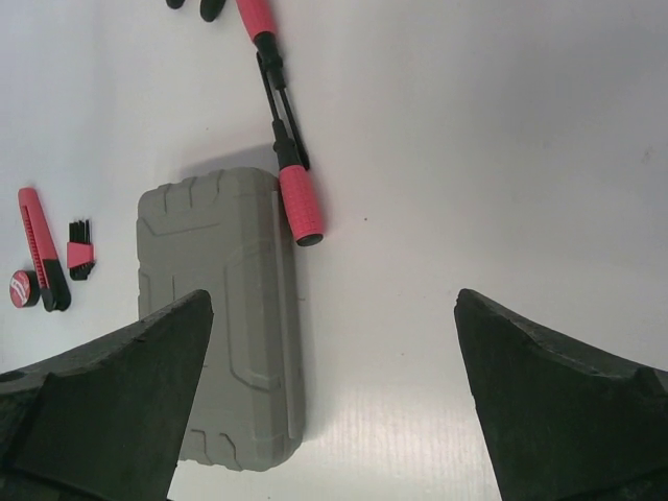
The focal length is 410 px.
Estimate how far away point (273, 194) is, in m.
0.28
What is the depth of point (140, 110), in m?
0.39
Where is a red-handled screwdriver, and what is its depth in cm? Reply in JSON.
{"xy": [300, 200], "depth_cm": 27.5}
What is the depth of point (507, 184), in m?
0.23
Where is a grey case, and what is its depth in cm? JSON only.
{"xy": [214, 230], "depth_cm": 27.5}
